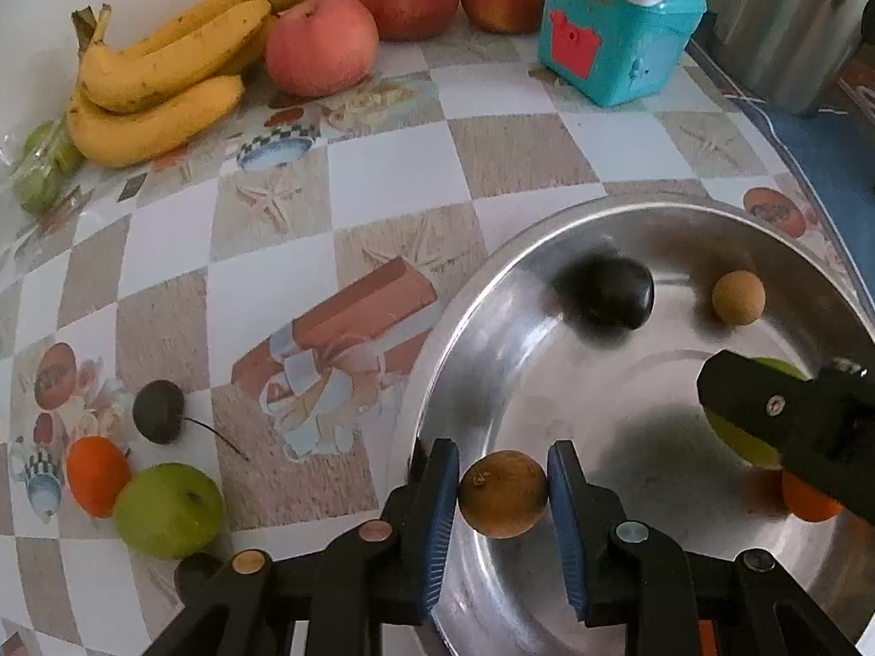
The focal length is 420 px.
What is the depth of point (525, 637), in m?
0.124
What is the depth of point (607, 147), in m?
0.215
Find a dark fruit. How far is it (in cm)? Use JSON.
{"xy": [158, 401], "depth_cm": 13.1}
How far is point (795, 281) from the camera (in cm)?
16.7
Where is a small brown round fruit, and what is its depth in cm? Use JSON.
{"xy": [503, 494], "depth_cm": 10.7}
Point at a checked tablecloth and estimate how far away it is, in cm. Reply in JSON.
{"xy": [505, 158], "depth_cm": 20.3}
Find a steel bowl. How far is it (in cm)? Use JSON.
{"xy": [629, 203], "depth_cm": 15.9}
